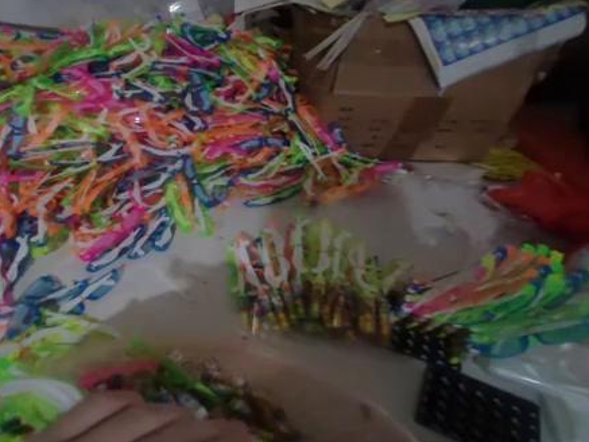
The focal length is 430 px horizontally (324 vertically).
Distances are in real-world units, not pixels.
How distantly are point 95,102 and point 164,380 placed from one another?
603mm

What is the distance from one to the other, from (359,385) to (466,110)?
0.658 m

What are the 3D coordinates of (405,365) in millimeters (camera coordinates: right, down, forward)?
(122, 228, 580)

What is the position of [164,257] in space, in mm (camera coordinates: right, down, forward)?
(-193, 74, 615)

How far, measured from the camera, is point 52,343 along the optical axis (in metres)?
0.456

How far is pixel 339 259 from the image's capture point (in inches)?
24.29

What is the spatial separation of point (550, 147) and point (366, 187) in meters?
0.639

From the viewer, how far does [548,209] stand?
883 millimetres

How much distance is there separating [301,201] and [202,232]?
0.217m

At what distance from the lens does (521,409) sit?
57.7cm

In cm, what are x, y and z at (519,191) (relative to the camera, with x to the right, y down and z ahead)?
(38.6, -7.4, 92.2)

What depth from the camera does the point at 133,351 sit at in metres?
0.349

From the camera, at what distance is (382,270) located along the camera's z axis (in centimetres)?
70.5

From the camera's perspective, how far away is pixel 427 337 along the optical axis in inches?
24.51

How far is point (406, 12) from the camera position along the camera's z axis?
2.310 ft

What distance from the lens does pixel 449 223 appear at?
0.868m
